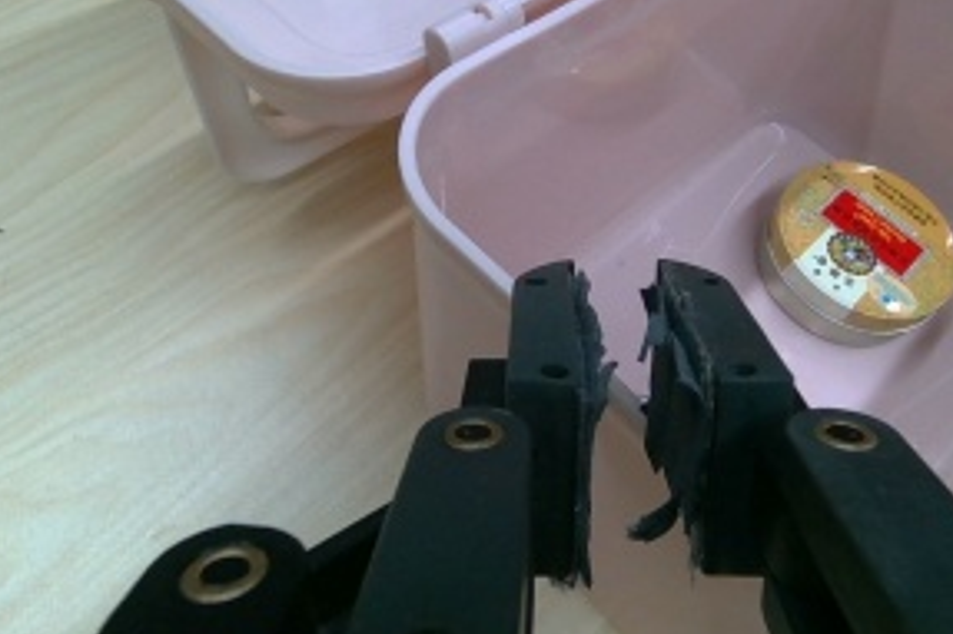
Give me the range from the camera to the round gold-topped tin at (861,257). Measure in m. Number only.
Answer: 0.257
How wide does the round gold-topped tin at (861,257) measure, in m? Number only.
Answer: 0.065
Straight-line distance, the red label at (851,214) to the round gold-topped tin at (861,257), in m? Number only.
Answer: 0.019
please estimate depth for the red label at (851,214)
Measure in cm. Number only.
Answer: 26.7
